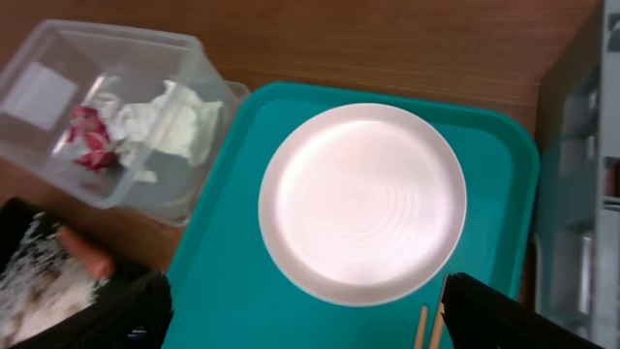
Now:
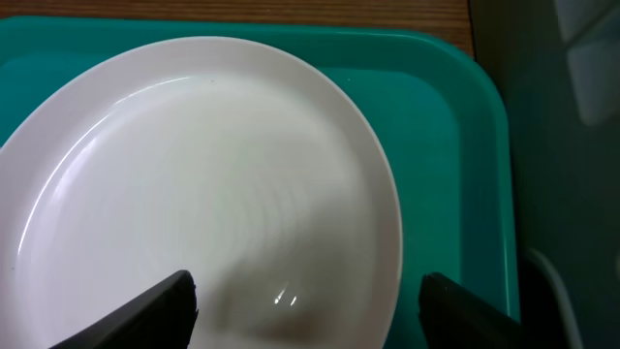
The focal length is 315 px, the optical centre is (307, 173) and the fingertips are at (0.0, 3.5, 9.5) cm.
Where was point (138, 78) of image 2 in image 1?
[338, 120]
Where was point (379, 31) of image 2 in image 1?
[471, 108]
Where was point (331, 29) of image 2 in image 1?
[443, 104]
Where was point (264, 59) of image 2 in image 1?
[401, 117]
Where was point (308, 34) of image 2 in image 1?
[428, 106]
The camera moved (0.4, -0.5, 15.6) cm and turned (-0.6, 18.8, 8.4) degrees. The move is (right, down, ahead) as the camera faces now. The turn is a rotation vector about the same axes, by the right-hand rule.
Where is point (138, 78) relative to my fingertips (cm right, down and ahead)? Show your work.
Match in image 1: (338, 120)
Lens distortion: small
With the camera's turn undone = (338, 120) rotated by (0.6, -18.8, -8.4) degrees = (225, 119)
Disparity in x = 225 - 138 = 87 px
Pixels from centre = 225 - 307 = -82 px
Depth = (focal length * move right - pixels from centre * move ahead) / disparity = (315 * 0.4 - (-82) * 15.6) / 87 = (126 - (-1279.2)) / 87 = 1405.2 / 87 = 16.2 cm
Right of the camera = (x - centre x) * depth / focal length = (138 - 307) * 16.2 / 315 = -8.7 cm
Down from the camera = (y - centre y) * depth / focal length = (78 - 173) * 16.2 / 315 = -4.9 cm
From the fingertips = (right, down, depth) - fingertips = (-8.7, -4.9, 16.2) - (0.0, 3.5, 9.5) = (-8.7, -8.4, 6.7) cm
Between the fingers? no
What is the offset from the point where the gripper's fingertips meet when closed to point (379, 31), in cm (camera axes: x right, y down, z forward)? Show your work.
Match in image 1: (471, 108)
Lens distortion: small
With the camera's turn undone = (471, 108) rotated by (0.6, -18.8, -8.4) degrees = (346, 97)
Disparity in y = 97 - 31 = 66 px
Pixels from centre = 97 - 173 = -76 px
Depth = (focal length * move down - pixels from centre * move ahead) / disparity = (315 * (-0.5) - (-76) * 15.6) / 66 = (-157.5 - (-1185.6)) / 66 = 1028.1 / 66 = 15.6 cm
Right of the camera = (x - centre x) * depth / focal length = (379 - 307) * 15.6 / 315 = 3.6 cm
Down from the camera = (y - centre y) * depth / focal length = (31 - 173) * 15.6 / 315 = -7.0 cm
From the fingertips = (right, down, depth) - fingertips = (3.6, -7.0, 15.6) - (0.0, 3.5, 9.5) = (3.6, -10.5, 6.1) cm
Between the fingers? no
